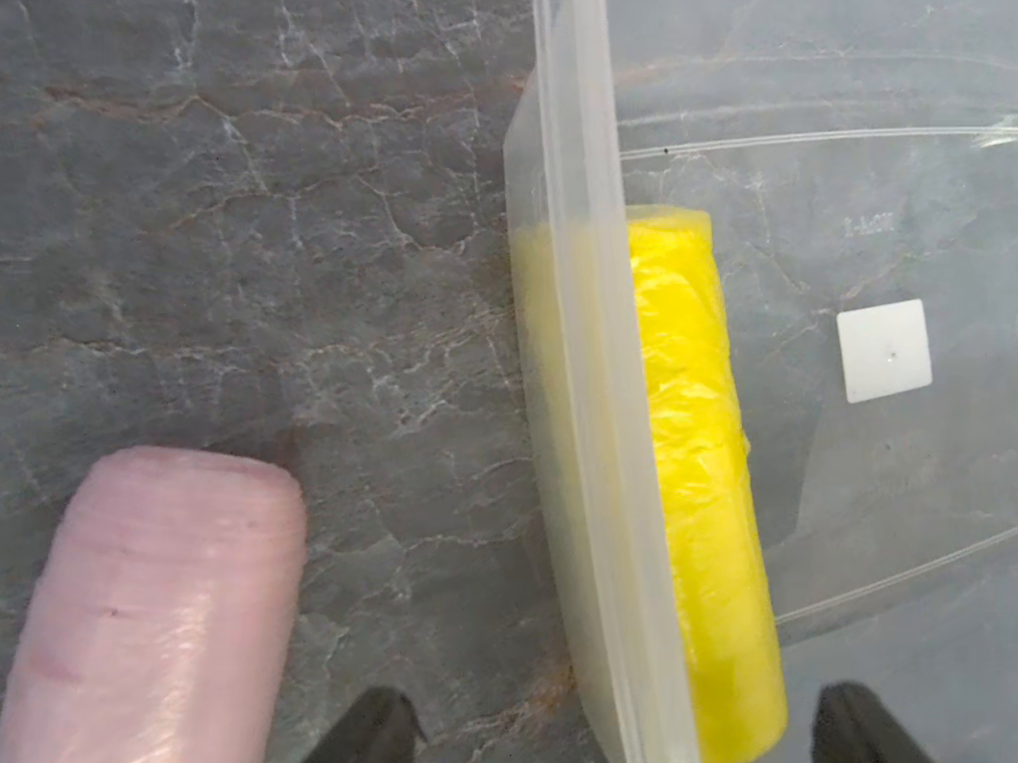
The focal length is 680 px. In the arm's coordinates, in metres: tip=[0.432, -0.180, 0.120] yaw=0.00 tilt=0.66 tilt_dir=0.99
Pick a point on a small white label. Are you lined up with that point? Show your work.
Small white label: pixel (885, 333)
Spot straight below the gripper: (453, 557)
Offset right in the image ≈ 0.154 m
Offset up in the image ≈ 0.063 m
Image right, in the arm's axes = (cos(yaw), sin(yaw)) = (cos(0.00), sin(0.00)) = (1.000, 0.000)
Image up, in the arm's axes = (-sin(yaw), cos(yaw)) = (0.000, 1.000)
Move = offset right × image right + offset up × image up = 0.154 × (1.000, 0.000) + 0.063 × (0.000, 1.000) = (0.154, 0.063) m
New position = tip + move = (0.432, -0.180) + (0.154, 0.063) = (0.586, -0.117) m
Distance to move = √(0.154² + 0.063²) = 0.166 m
Lined up (within 0.02 m)? 0.166 ≥ 0.02, so no
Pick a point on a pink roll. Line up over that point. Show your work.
Pink roll: pixel (129, 747)
Spot straight below the gripper: (453, 557)
Offset right in the image ≈ -0.067 m
Offset up in the image ≈ -0.016 m
Image right, in the arm's axes = (cos(yaw), sin(yaw)) = (cos(0.00), sin(0.00)) = (1.000, 0.000)
Image up, in the arm's axes = (-sin(yaw), cos(yaw)) = (0.000, 1.000)
Move = offset right × image right + offset up × image up = -0.067 × (1.000, 0.000) + (-0.016) × (0.000, 1.000) = (-0.067, -0.016) m
New position = tip + move = (0.432, -0.180) + (-0.067, -0.016) = (0.365, -0.196) m
Distance to move = √((-0.067)² + (-0.016)²) = 0.069 m
Lined up before moving (within 0.02 m)? 0.069 ≥ 0.02, so no
